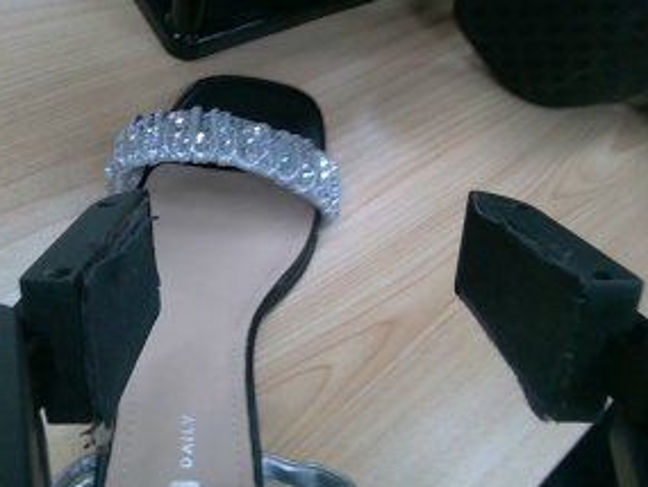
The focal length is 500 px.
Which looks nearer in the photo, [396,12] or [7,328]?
[7,328]

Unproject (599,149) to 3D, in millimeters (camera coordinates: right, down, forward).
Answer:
(180, -62, 340)

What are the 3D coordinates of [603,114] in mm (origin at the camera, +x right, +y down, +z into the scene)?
(190, -88, 354)

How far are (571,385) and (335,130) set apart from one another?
0.208 metres

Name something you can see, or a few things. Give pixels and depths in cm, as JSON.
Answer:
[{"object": "rhinestone strap", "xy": [221, 158], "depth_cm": 19.5}]

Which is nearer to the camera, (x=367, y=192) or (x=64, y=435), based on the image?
(x=64, y=435)

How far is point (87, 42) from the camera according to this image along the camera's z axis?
0.232 meters

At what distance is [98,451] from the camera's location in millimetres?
179

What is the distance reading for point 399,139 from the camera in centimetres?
28.2

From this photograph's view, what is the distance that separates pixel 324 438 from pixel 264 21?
0.697 ft

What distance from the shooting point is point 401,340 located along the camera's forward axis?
24.2 centimetres

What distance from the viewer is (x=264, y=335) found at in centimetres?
21.8

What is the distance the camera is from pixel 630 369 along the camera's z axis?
75mm

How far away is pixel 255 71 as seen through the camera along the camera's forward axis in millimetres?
263

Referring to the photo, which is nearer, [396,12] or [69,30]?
[69,30]

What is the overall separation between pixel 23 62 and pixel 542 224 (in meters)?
0.234

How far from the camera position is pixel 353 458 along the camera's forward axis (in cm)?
21.6

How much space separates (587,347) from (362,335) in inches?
6.34
